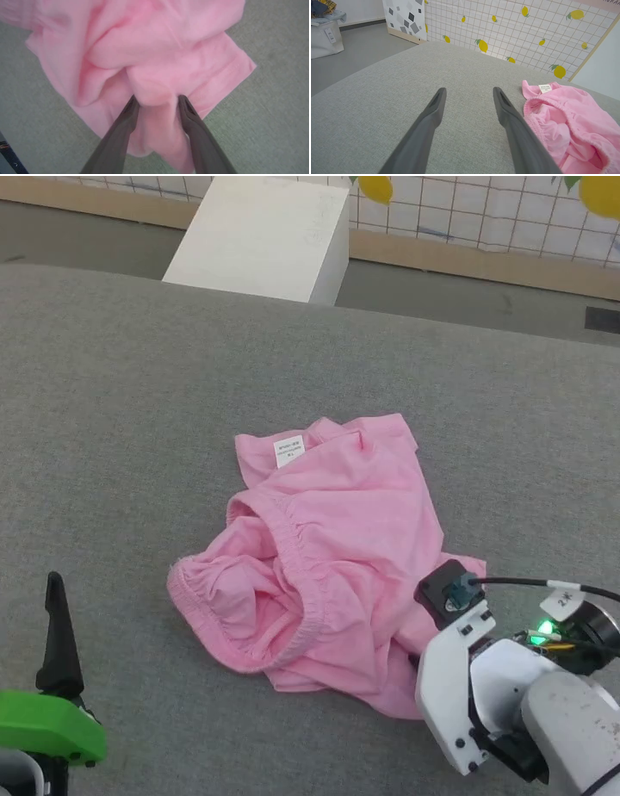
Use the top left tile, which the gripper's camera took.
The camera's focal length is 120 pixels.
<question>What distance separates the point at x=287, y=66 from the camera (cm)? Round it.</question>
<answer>11 cm</answer>
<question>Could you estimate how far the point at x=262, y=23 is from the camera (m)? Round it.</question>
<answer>0.12 m</answer>
